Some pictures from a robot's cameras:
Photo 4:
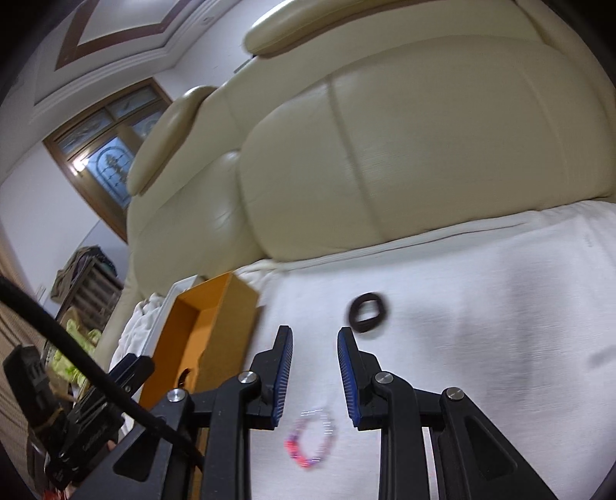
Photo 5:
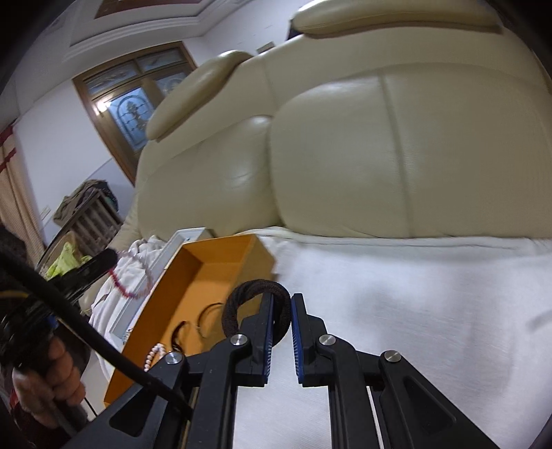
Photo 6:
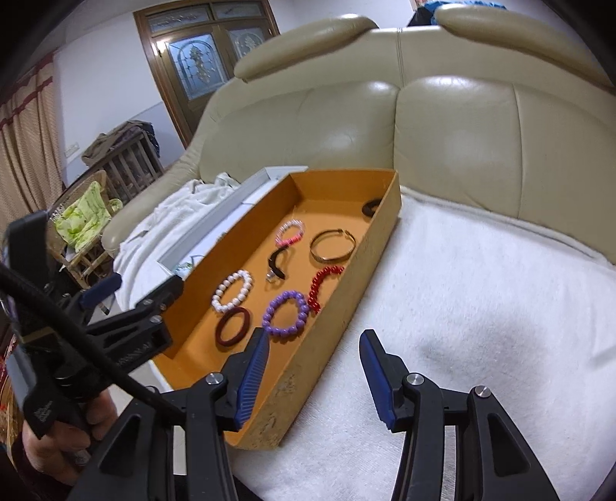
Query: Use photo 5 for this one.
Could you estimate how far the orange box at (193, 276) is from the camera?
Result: Around 16.1 inches.
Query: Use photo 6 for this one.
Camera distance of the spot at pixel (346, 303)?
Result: Around 8.8 inches.
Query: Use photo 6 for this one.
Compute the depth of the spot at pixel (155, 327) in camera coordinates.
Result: Around 4.4 inches.
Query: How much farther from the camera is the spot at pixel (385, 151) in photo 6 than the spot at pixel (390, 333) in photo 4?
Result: 7.9 inches.
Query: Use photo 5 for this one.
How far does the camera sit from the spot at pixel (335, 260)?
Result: Around 11.7 inches.
